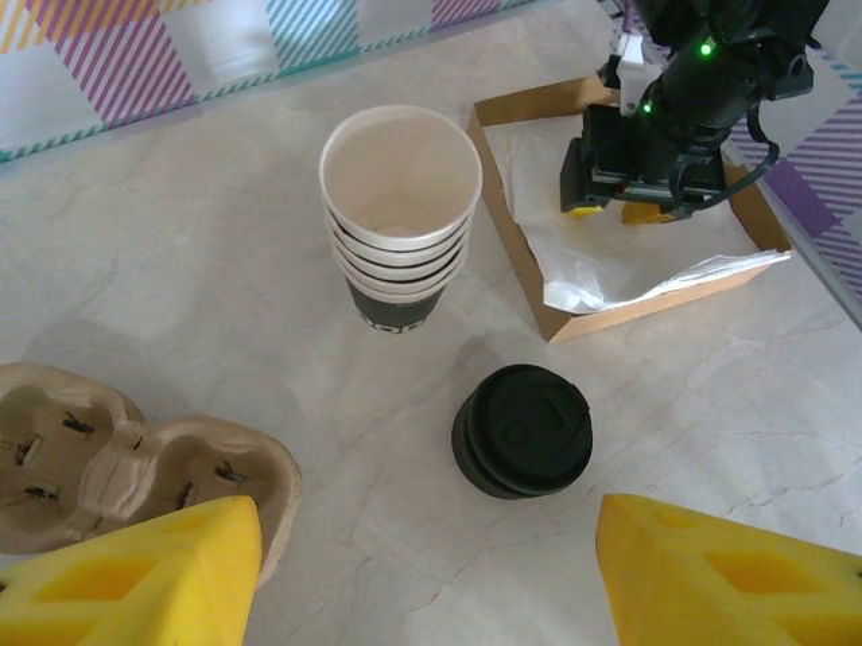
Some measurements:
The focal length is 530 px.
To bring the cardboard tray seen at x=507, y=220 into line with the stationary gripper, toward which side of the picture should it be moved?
Left.
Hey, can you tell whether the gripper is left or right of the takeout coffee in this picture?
Left.
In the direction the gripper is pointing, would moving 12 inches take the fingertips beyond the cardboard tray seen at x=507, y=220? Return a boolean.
False
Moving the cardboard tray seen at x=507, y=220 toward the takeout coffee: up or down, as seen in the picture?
Down.
